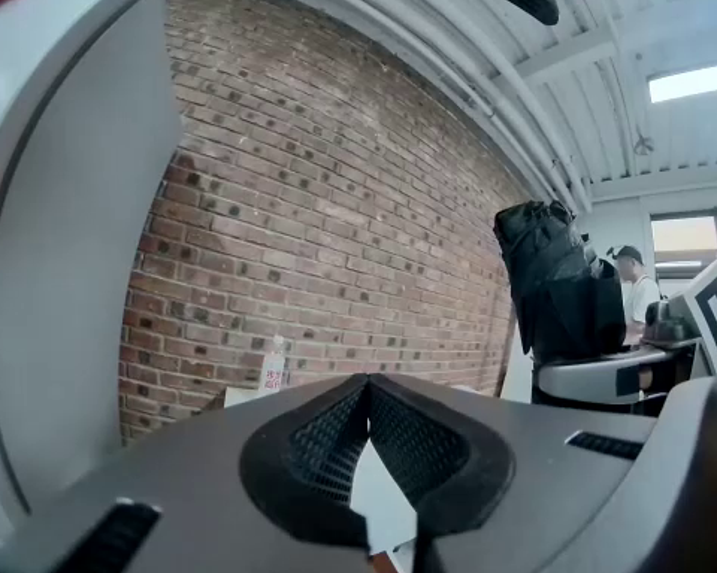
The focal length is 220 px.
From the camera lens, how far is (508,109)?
1034mm

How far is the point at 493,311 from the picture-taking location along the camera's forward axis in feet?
4.568

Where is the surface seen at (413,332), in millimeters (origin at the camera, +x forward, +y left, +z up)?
(1030, -253, -215)

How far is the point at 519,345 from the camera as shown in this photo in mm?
1431

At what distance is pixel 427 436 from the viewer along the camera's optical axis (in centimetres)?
7.2

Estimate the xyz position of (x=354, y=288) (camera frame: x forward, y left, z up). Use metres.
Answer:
(0.866, 0.014, -0.009)

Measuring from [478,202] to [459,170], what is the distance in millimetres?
245

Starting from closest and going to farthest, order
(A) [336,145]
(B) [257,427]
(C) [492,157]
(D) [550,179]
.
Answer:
(B) [257,427]
(A) [336,145]
(C) [492,157]
(D) [550,179]

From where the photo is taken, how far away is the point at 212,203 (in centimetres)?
60.3

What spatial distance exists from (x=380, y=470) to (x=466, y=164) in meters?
1.527

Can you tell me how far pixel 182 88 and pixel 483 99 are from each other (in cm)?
159.2

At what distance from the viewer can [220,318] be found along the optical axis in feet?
2.109

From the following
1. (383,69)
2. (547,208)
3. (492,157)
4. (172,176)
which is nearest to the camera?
(547,208)

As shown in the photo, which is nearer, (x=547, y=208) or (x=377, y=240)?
(x=547, y=208)

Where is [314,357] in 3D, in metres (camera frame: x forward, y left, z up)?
(0.805, 0.160, -0.260)

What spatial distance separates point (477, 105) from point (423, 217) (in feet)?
3.263

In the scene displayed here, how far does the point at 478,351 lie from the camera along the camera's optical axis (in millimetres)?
1330

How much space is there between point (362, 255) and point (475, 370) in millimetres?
1100

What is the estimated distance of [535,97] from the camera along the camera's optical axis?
875 millimetres

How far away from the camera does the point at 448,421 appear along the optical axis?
68 mm

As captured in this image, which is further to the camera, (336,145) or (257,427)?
(336,145)

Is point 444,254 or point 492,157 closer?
point 444,254

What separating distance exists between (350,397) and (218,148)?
32.61 inches
